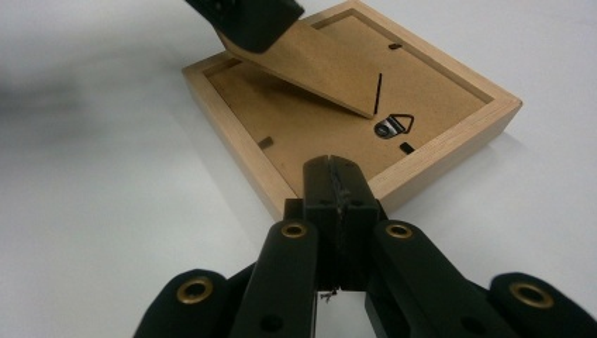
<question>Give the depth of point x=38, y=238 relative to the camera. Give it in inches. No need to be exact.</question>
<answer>6 in</answer>
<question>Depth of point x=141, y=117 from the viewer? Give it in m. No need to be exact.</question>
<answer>0.18 m</answer>
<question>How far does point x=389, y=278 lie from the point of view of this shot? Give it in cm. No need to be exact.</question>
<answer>6 cm</answer>
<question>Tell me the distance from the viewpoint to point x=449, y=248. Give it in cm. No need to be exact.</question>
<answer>13 cm</answer>
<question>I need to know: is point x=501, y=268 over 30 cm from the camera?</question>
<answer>no</answer>
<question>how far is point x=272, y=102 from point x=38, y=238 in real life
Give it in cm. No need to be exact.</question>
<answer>13 cm</answer>
